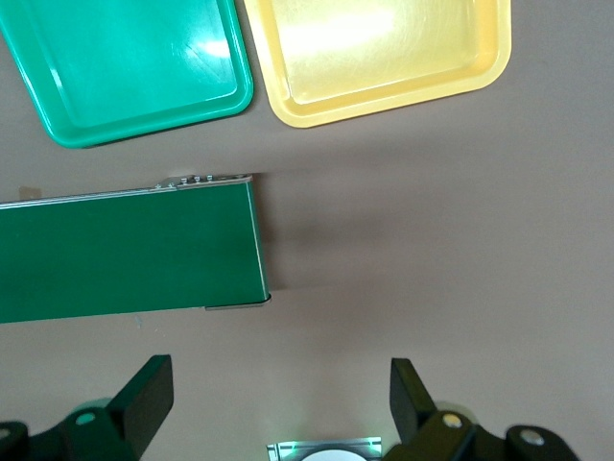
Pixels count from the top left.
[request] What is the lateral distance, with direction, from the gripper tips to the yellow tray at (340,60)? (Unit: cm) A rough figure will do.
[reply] 5 centimeters right, approximately.
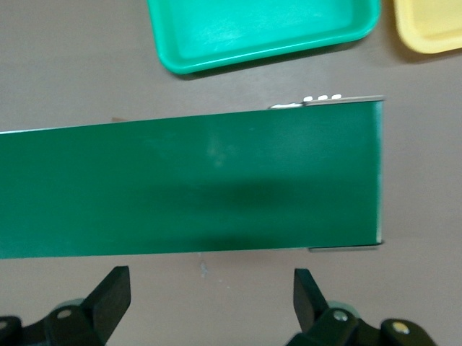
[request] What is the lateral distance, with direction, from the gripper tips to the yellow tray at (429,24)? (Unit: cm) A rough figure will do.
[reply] 24 centimeters right, approximately.
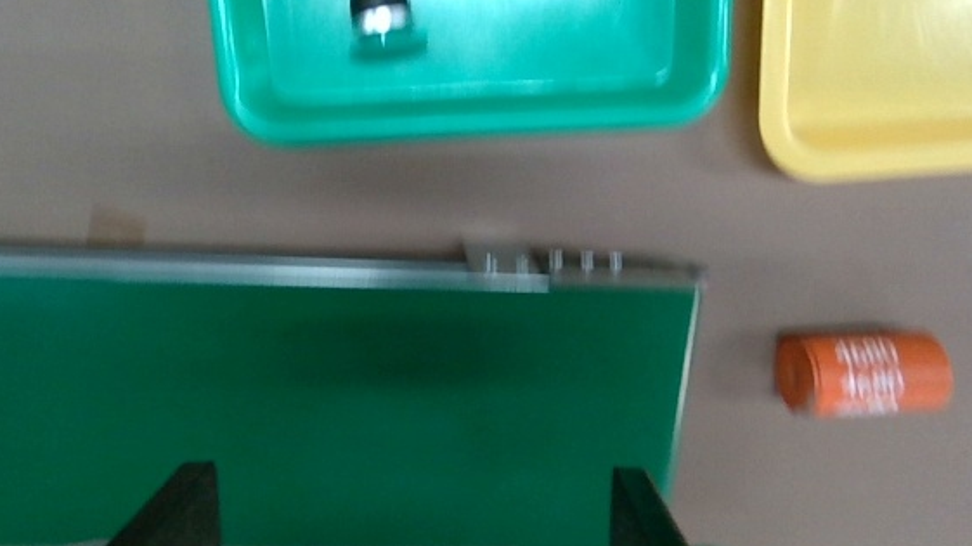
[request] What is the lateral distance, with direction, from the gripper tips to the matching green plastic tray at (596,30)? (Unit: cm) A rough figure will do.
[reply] 8 centimeters right, approximately.
